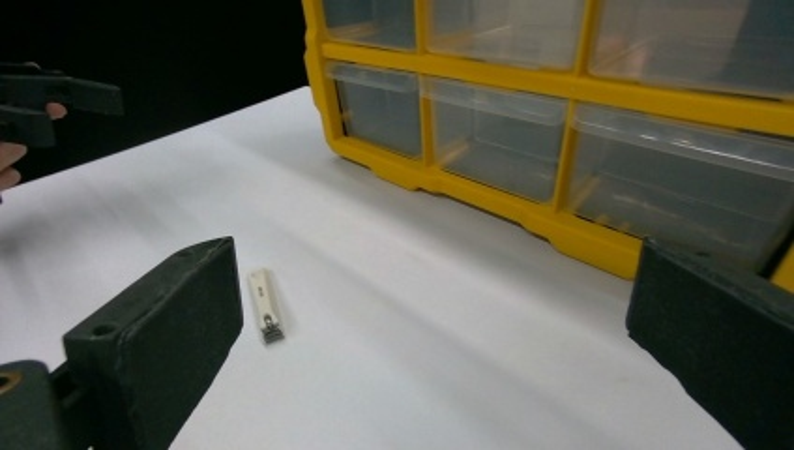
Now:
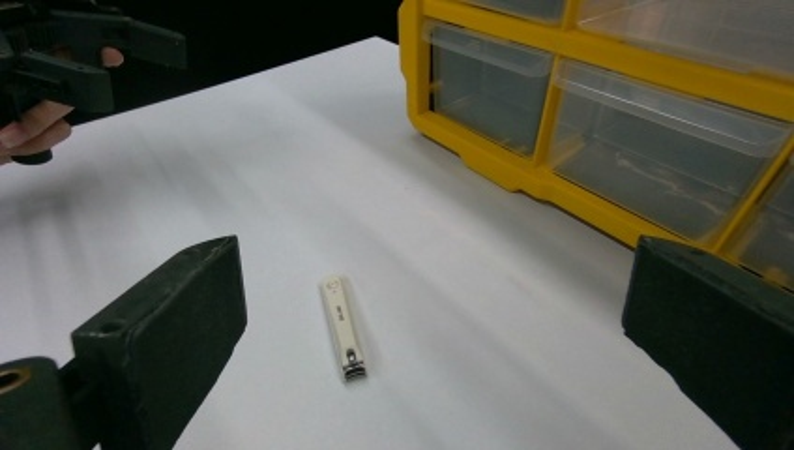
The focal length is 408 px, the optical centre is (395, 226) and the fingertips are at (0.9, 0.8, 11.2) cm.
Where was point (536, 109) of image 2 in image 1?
[417, 119]
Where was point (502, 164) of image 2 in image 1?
[403, 169]
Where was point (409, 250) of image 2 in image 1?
[325, 243]
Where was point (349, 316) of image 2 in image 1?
[269, 293]
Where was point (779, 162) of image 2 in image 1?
[568, 128]
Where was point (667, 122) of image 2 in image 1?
[497, 111]
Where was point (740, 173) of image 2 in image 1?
[553, 142]
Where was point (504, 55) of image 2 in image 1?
[385, 79]
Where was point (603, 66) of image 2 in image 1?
[450, 77]
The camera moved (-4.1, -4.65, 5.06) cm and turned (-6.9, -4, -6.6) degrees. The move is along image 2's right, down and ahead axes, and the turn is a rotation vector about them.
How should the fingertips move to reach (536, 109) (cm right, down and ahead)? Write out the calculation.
In image 1: (417, 119)
Lens distortion: small
With the camera's turn undone = (417, 119) rotated by (6.9, 4, 6.6) degrees = (463, 69)
Disparity in x = 463 - 536 = -73 px
Pixels from centre = 463 - 395 = 68 px
Depth = (focal length * move right - pixels from centre * move ahead) / disparity = (408 * (-4.1) - 68 * 5.06) / (-73) = (-1672.8 - 344.08) / (-73) = -2016.88 / (-73) = 27.6 cm
Right of the camera = (x - centre x) * depth / focal length = (536 - 395) * 27.6 / 408 = 9.5 cm
Down from the camera = (y - centre y) * depth / focal length = (109 - 226) * 27.6 / 408 = -7.9 cm
From the fingertips = (right, down, depth) - fingertips = (9.5, -7.9, 27.6) - (0.9, 0.8, 11.2) = (8.6, -8.7, 16.4) cm
If I closed now, would that point be between the fingertips? no
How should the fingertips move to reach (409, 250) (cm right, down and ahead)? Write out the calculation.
In image 1: (325, 243)
Lens distortion: small
With the camera's turn undone = (325, 243) rotated by (6.9, 4, 6.6) degrees = (355, 187)
Disparity in y = 187 - 250 = -63 px
Pixels from centre = 187 - 226 = -39 px
Depth = (focal length * move down - pixels from centre * move ahead) / disparity = (408 * (-4.65) - (-39) * 5.06) / (-63) = (-1897.2 - (-197.34)) / (-63) = -1699.86 / (-63) = 27.0 cm
Right of the camera = (x - centre x) * depth / focal length = (409 - 395) * 27.0 / 408 = 0.9 cm
Down from the camera = (y - centre y) * depth / focal length = (250 - 226) * 27.0 / 408 = 1.6 cm
From the fingertips = (right, down, depth) - fingertips = (0.9, 1.6, 27.0) - (0.9, 0.8, 11.2) = (0.0, 0.8, 15.8) cm
If I closed now, would that point be between the fingertips? no
